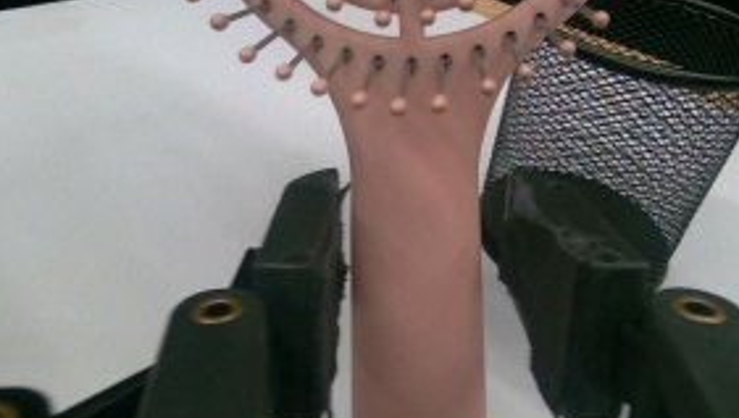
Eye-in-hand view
Checking: how far is the spot at (419, 251) from my camera right now?
A. 3.5 inches
B. 2.1 inches
Answer: A
What's the extra depth of the spot at (38, 356) beyond the spot at (259, 290)?
A. 2.1 inches
B. 0.5 inches
C. 4.4 inches
D. 1.0 inches
Answer: C
Determine the distance from the spot at (248, 203) to the spot at (159, 232).
A. 1.5 inches
B. 2.1 inches
Answer: A
Which one's nearer, the spot at (159, 232) or the spot at (669, 316)?
A. the spot at (159, 232)
B. the spot at (669, 316)
Answer: B
How far from the camera would you say the spot at (727, 127) is?
A. 3.5 inches
B. 6.8 inches
Answer: B
I need the actual distance from the spot at (727, 127) to the spot at (259, 290), not the on-screen one.
A. 3.4 inches
B. 6.5 inches
C. 1.8 inches
D. 1.0 inches
Answer: B
